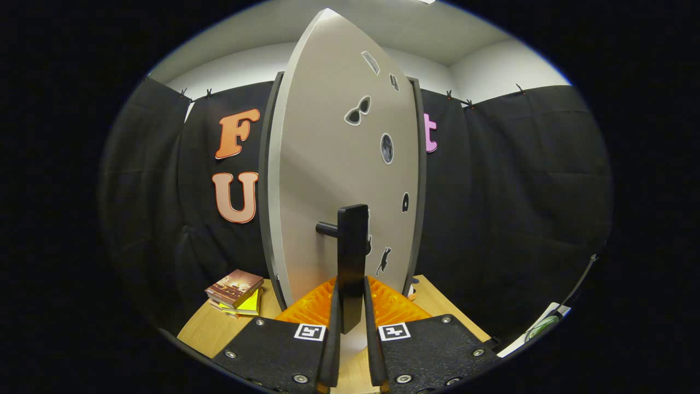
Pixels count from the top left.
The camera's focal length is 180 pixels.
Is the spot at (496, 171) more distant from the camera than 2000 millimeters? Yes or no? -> No
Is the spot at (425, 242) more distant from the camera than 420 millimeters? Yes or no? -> Yes
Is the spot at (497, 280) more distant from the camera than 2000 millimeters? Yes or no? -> No
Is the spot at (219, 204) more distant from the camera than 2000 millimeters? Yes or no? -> No
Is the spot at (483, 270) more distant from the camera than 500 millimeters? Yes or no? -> Yes
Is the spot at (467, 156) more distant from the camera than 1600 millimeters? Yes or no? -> No
